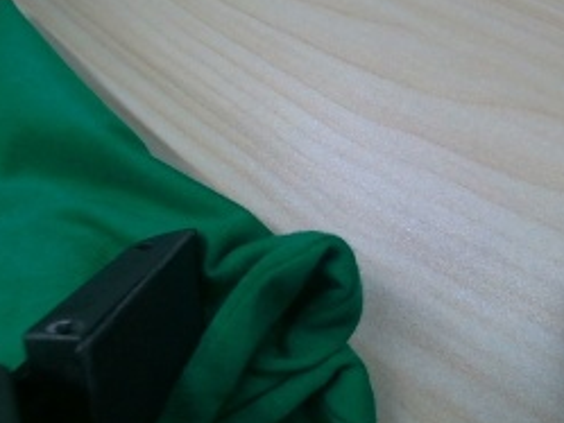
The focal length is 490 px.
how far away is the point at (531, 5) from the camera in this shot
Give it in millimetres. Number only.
144

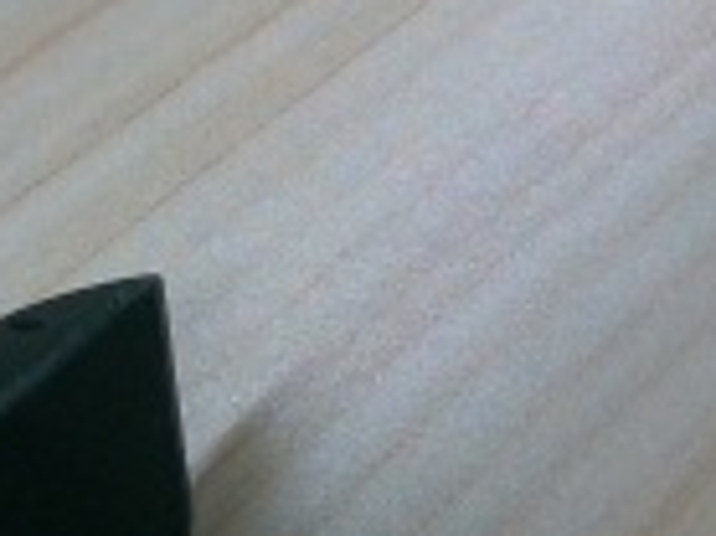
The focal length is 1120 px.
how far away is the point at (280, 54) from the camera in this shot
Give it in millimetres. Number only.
124

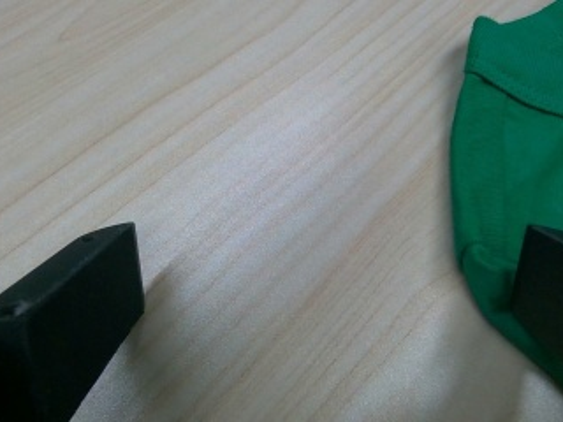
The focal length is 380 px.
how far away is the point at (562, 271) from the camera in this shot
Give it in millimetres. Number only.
71

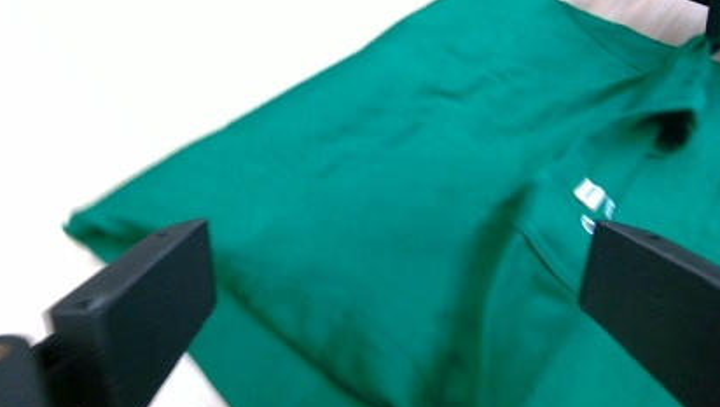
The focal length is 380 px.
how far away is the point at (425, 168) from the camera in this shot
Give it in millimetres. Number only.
190

